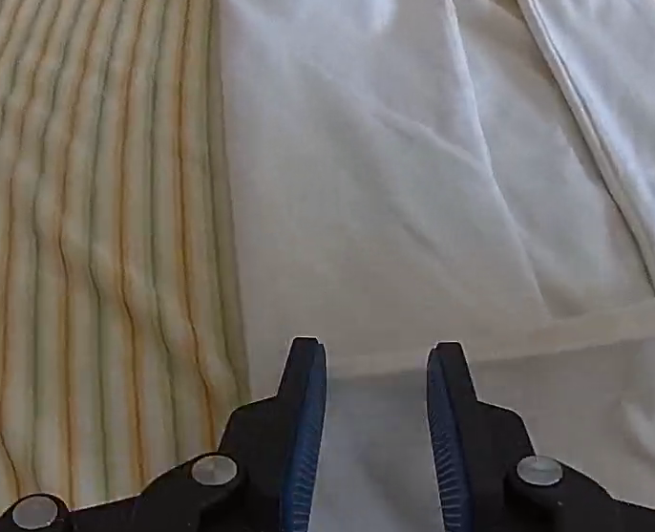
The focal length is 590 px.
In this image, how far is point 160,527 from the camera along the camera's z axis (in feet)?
0.222

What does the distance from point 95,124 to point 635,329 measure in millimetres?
175

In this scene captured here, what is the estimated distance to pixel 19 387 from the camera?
13.1 cm

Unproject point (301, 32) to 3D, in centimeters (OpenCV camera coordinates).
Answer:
(-1.0, -7.8, 18.8)

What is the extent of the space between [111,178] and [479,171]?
10.9 cm

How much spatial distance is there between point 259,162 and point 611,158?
12.2 cm

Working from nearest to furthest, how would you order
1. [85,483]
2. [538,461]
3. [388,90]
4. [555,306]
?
[538,461] → [85,483] → [555,306] → [388,90]

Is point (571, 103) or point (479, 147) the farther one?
point (571, 103)

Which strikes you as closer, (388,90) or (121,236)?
(121,236)

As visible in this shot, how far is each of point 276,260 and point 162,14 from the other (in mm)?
117

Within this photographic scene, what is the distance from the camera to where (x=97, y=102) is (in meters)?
0.177

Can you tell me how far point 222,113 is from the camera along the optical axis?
0.594 ft

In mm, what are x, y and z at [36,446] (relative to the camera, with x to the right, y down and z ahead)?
(-70, 45, 125)

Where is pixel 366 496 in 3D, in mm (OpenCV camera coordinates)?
(8, 51, 124)

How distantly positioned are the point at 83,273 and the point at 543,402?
0.125m

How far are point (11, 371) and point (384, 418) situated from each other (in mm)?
94

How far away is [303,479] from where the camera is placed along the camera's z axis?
3.27 inches

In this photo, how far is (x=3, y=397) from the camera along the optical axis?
0.129 metres

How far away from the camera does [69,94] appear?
0.579 feet

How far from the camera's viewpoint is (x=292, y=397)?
0.097 meters

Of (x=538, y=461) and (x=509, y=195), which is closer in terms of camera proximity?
(x=538, y=461)

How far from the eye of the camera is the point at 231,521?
7.4 centimetres

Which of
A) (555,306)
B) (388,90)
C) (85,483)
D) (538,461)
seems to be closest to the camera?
(538,461)
